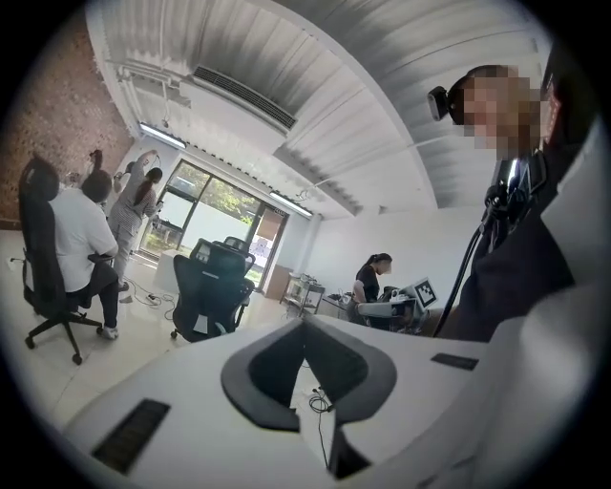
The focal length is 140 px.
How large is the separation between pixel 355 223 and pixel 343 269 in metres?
1.73

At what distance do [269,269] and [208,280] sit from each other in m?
5.23

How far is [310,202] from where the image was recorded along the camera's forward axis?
18.958 feet

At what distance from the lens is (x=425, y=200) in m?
3.14

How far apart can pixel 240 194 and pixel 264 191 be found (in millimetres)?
1096

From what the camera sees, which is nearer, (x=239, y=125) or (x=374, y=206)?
(x=239, y=125)

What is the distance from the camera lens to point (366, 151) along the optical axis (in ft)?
8.41

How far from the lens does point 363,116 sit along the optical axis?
1.86 metres

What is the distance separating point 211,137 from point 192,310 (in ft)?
15.55

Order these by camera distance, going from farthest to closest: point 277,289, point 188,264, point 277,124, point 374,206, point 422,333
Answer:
point 277,289 → point 374,206 → point 277,124 → point 188,264 → point 422,333

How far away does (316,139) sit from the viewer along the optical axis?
105.87 inches

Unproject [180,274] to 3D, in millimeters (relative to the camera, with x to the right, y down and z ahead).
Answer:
(-1101, 303, 984)

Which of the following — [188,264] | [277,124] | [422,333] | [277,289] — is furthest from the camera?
[277,289]

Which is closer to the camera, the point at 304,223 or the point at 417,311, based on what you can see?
the point at 417,311

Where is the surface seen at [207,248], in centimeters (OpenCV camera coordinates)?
(-81.2, 7.3, 102.0)

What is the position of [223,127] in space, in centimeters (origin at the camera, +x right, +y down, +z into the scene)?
(-177.4, -237.9, 230.2)

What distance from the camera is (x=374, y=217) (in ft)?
14.91

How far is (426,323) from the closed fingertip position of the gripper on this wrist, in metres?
0.41

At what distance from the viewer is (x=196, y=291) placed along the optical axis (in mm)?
1032

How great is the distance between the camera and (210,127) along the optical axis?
2.88 metres

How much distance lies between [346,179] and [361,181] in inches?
16.75

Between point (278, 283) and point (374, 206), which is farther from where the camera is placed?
point (278, 283)

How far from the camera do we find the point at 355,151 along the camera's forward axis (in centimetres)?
266.0

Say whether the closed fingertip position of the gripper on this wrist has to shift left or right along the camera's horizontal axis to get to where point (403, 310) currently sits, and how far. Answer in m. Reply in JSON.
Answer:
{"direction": "right", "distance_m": 0.250}

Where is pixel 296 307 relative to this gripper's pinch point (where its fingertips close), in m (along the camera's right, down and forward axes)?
(-0.434, 2.472, 4.941)

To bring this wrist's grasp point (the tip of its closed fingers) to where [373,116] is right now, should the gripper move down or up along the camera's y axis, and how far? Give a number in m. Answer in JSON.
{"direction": "up", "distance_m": 2.073}

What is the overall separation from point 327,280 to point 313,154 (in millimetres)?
4124
